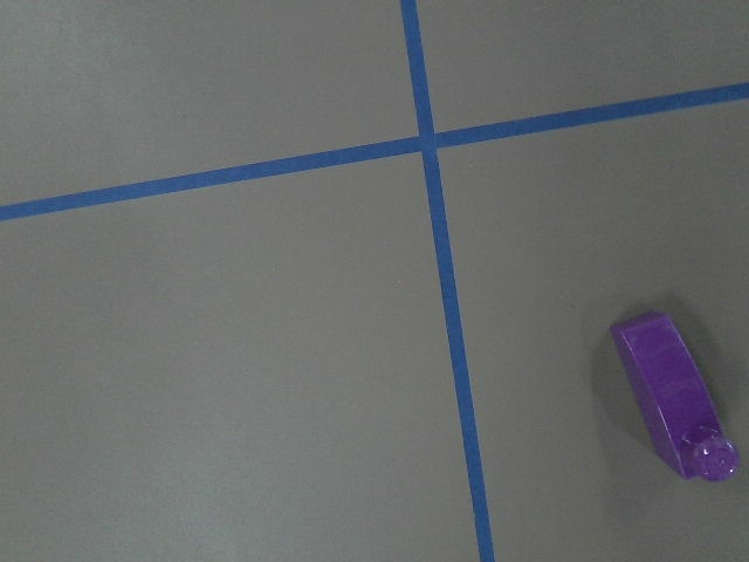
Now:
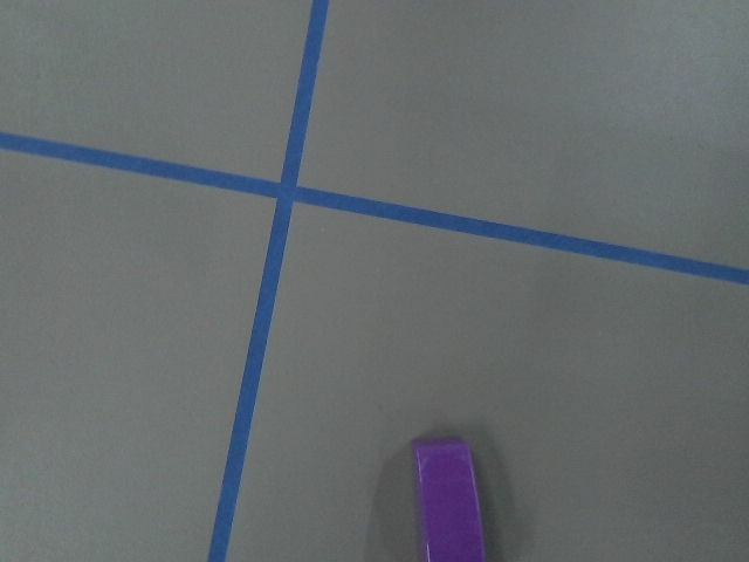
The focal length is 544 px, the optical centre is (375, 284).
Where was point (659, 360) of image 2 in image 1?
out of view
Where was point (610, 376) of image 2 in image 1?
out of view
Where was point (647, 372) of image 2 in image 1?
out of view
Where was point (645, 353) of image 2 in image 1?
out of view
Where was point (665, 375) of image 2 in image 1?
out of view
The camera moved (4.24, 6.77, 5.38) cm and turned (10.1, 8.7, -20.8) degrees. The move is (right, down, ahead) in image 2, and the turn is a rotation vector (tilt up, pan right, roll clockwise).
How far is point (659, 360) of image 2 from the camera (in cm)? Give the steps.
Match in image 1: out of view, so can't triangulate
Estimated depth ≈ 32.1 cm
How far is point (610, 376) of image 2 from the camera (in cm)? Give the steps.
Match in image 1: out of view, so can't triangulate
Estimated depth ≈ 31.8 cm
